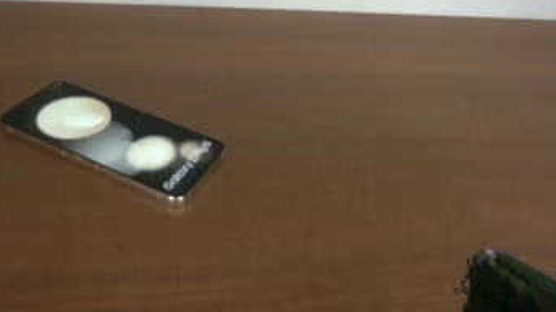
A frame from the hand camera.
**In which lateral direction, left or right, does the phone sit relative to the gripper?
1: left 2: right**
1: left

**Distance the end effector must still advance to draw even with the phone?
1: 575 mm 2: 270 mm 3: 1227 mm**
2: 270 mm

